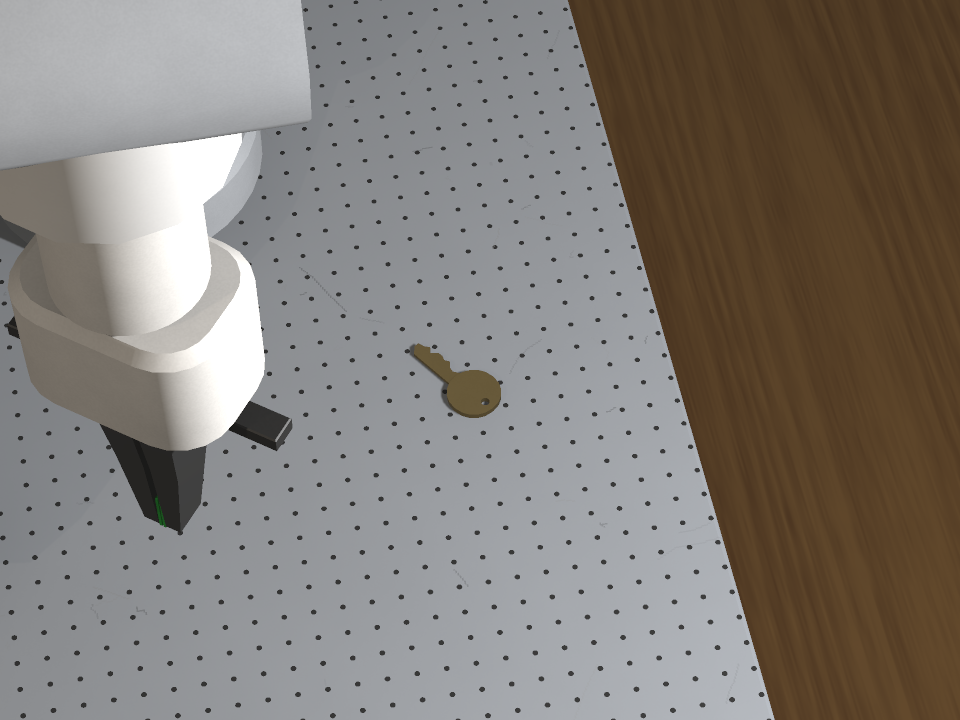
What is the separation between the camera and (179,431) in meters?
0.864

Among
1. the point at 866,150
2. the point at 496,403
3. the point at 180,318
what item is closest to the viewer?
the point at 180,318

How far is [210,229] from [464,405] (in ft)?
0.503

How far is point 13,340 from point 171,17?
0.618 m

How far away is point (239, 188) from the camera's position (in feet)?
4.348

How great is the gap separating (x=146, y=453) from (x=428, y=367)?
0.383 meters

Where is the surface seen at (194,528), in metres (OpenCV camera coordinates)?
(-0.126, 0.074, 1.239)

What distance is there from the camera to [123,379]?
848mm

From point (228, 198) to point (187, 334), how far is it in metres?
0.485

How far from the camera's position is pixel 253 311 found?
2.817 feet

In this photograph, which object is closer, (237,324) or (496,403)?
(237,324)

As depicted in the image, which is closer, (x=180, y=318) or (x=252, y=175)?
(x=180, y=318)

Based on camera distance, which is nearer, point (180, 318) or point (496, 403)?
point (180, 318)

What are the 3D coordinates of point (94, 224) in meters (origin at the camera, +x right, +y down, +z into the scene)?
(-0.106, -0.037, 0.772)

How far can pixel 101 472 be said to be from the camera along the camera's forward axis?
125.7 cm

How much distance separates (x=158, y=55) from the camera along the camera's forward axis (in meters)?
0.707

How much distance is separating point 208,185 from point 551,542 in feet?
1.575

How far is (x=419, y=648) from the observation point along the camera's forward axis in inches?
47.38

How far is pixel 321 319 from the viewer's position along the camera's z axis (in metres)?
1.304

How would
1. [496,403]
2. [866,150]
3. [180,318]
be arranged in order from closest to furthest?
[180,318] < [496,403] < [866,150]

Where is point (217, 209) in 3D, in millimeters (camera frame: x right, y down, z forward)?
(-123, -70, 1317)

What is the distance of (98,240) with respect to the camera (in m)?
0.778

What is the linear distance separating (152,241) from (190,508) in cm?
17.0
